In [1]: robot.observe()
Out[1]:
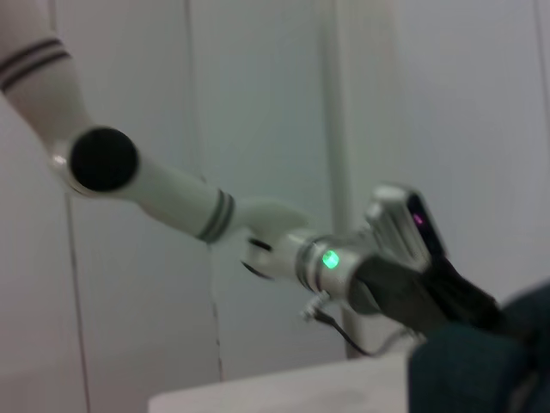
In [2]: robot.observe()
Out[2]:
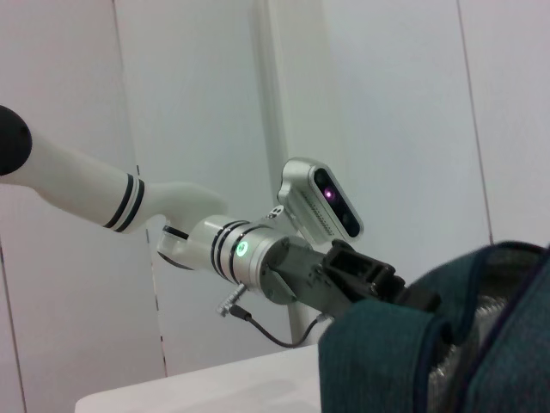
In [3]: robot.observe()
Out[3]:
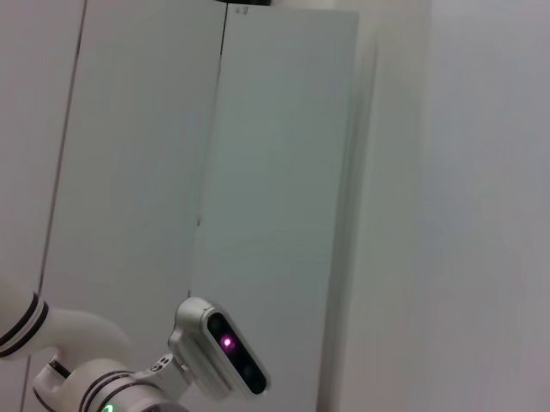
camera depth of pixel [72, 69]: 1.47 meters
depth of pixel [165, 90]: 1.50 meters
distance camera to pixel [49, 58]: 1.46 meters
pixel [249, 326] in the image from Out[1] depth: 1.65 meters
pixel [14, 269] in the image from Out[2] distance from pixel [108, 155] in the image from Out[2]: 0.41 meters
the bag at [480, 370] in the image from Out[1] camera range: 0.26 meters
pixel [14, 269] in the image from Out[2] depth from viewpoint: 1.48 meters
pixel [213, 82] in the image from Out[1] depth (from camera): 1.59 meters
